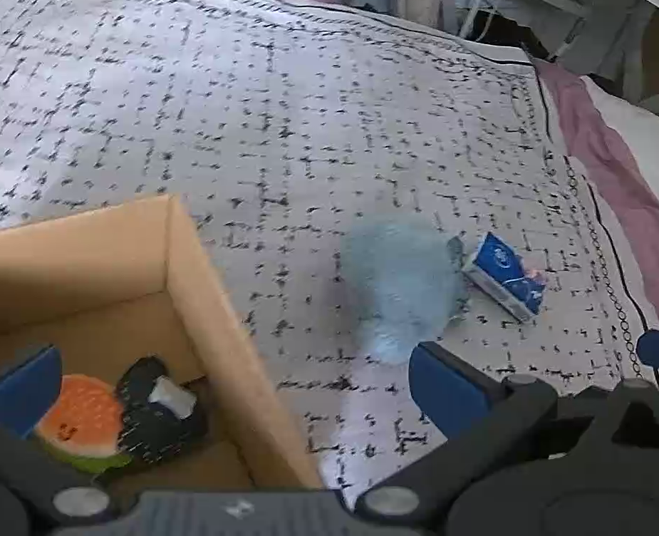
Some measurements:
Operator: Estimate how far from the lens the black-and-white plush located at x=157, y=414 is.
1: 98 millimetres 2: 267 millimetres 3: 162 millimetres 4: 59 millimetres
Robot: 2
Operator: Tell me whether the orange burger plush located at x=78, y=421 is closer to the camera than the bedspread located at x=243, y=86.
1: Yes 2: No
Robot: 1
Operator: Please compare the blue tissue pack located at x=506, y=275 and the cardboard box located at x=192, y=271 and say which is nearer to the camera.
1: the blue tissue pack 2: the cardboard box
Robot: 2
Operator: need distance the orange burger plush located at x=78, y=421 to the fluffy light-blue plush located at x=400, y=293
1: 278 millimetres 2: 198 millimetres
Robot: 2
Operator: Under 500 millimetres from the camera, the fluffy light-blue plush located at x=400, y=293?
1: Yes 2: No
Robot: 1
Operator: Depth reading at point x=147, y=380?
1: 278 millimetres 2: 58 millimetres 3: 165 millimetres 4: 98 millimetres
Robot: 1
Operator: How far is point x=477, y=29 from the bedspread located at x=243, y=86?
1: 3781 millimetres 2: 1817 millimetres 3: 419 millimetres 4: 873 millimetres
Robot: 4
